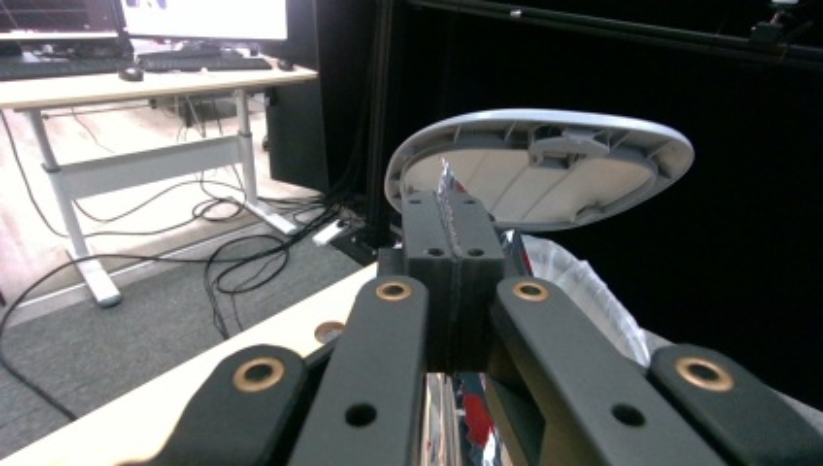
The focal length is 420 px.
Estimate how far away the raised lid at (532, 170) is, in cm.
26.7
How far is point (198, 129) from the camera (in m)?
2.910
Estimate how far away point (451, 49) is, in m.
1.363
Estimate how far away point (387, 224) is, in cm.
184.3
